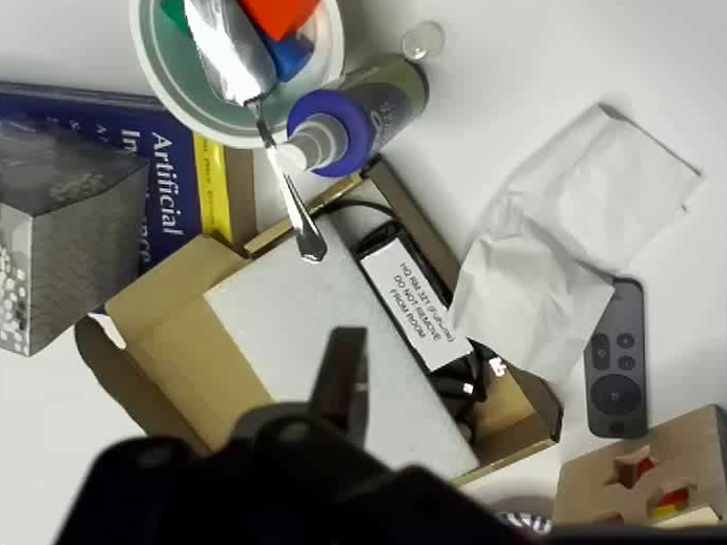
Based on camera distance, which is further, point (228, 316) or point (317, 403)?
point (228, 316)

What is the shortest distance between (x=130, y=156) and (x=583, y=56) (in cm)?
33.8

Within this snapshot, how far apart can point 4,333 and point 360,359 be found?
0.45m

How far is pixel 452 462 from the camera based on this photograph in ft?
1.98

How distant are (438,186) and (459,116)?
5.6cm

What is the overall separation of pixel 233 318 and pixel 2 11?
29.5cm

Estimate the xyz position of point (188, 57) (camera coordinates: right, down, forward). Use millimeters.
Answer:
(-123, -152, 557)

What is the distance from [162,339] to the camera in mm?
607

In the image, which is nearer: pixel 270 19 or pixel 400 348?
pixel 270 19

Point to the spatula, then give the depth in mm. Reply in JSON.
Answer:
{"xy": [225, 36], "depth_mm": 518}

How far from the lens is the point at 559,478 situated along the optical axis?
0.62m

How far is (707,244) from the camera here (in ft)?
1.74

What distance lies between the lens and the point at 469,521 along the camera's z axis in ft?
0.29

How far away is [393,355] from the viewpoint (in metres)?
0.59

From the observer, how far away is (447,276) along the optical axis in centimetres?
57.2

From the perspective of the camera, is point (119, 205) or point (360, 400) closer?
point (360, 400)

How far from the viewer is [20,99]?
0.60 m

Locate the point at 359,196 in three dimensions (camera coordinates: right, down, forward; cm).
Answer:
(-0.2, -5.6, 57.6)
